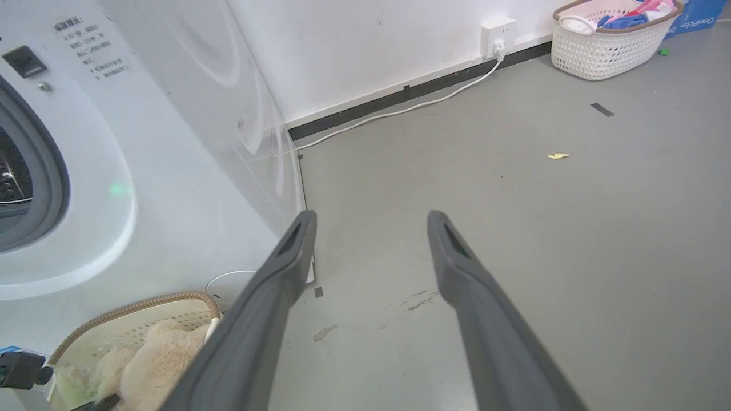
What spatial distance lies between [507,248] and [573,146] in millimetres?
334

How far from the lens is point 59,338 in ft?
1.519

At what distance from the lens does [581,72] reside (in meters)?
0.783

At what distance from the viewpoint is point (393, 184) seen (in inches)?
27.47

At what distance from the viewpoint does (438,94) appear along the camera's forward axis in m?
0.889

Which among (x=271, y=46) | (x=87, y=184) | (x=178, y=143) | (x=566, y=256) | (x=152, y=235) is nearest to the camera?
(x=178, y=143)

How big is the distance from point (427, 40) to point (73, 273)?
3.002 ft

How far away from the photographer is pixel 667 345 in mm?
369

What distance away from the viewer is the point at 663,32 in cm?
69.5

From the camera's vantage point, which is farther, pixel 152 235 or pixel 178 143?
pixel 152 235

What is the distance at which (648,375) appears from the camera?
35.4 centimetres

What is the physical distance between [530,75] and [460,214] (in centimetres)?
58.9

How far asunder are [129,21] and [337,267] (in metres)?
0.481

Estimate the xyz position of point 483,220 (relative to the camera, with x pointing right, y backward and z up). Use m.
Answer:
(0.247, -0.576, -0.037)

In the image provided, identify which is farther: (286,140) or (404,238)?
(286,140)

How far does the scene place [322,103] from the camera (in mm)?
851

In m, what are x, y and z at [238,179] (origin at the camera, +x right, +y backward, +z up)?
(-0.151, -0.337, 0.028)

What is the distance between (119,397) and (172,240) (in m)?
0.248

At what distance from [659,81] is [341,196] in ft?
3.010

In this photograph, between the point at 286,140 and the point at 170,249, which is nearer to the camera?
the point at 170,249

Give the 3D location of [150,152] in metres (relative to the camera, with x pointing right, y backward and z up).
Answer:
(-0.215, -0.277, 0.051)

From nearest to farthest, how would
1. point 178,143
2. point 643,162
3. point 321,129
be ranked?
point 178,143 < point 643,162 < point 321,129

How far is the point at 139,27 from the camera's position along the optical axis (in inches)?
8.96
